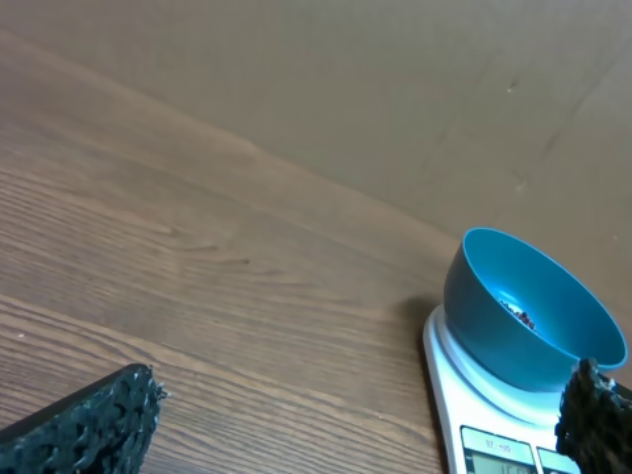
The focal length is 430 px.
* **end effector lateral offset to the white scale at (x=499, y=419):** 0.105 m right
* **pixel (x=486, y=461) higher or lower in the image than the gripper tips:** lower
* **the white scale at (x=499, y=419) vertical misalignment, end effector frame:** 0.206 m down
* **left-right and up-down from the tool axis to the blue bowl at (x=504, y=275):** 0.146 m right; 0.163 m down
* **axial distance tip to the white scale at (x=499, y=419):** 0.170 m
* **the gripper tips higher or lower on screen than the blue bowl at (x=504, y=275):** lower
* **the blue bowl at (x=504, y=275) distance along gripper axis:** 0.321 m
